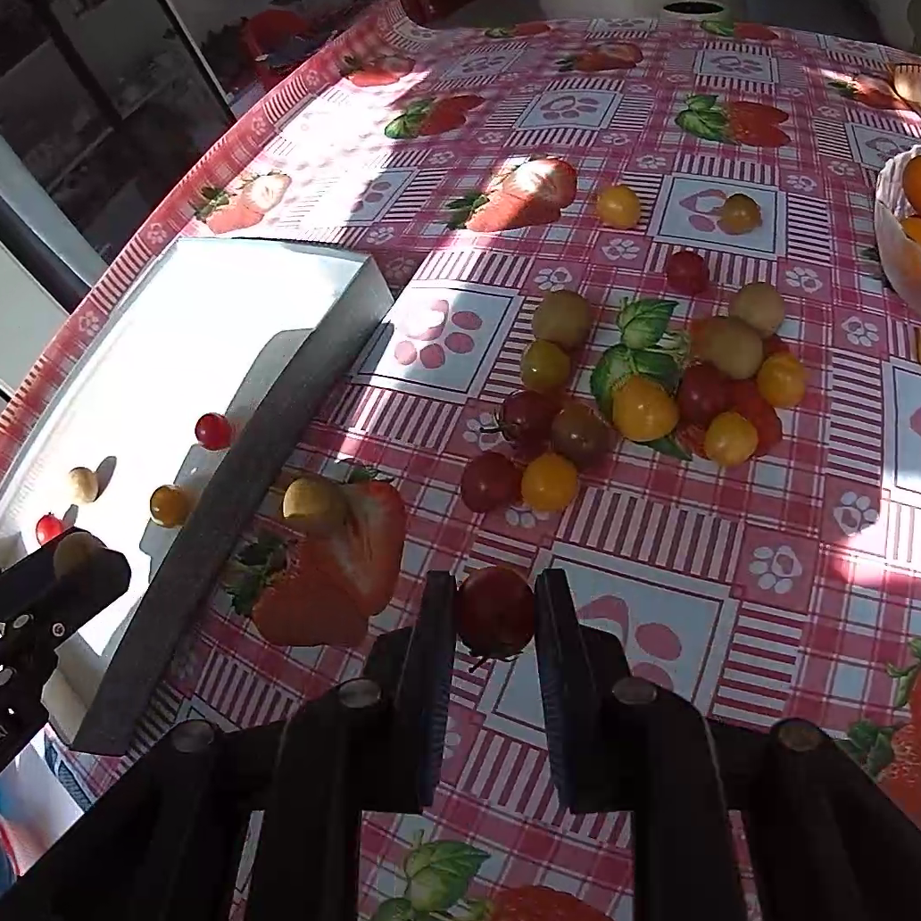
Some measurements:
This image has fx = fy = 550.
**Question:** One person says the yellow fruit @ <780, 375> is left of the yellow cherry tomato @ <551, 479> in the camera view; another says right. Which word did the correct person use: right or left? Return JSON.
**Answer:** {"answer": "right"}

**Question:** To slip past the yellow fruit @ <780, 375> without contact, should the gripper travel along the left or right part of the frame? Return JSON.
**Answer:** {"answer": "left"}

